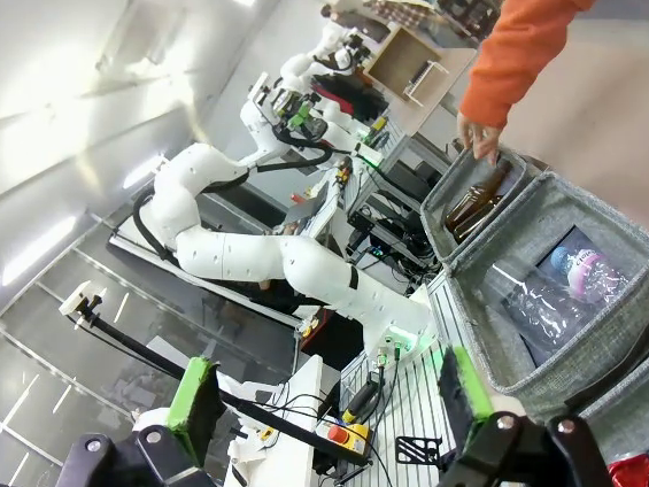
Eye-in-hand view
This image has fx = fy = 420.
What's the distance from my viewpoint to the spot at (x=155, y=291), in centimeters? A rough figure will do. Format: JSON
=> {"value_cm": 371}
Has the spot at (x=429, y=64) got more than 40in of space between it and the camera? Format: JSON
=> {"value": true}
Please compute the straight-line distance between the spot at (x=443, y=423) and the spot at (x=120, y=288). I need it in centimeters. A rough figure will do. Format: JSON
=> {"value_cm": 343}
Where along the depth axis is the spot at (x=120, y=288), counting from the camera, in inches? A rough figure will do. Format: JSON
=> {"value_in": 137}
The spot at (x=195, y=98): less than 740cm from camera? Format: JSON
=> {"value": true}
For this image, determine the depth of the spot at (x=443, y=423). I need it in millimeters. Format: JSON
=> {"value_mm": 759}
